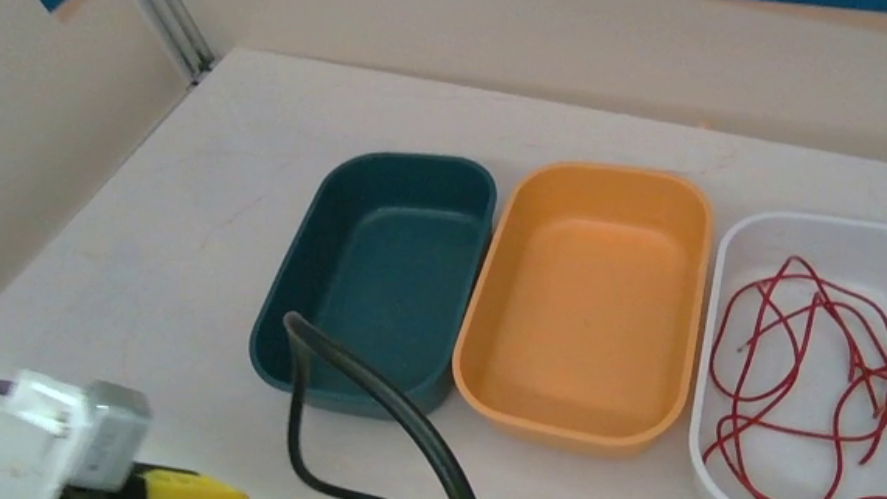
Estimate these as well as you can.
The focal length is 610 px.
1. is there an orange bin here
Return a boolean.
true
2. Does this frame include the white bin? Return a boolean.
true
